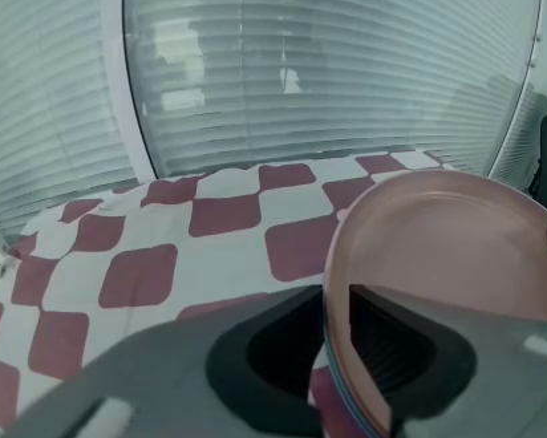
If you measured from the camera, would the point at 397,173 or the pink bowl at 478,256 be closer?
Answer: the pink bowl at 478,256
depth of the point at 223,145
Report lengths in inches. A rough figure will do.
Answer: 13 in
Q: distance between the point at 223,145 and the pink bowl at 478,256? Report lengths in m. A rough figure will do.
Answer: 0.37 m
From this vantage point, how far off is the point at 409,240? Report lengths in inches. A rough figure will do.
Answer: 5 in
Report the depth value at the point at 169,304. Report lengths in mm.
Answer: 166 mm
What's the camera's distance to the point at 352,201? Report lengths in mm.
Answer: 240 mm
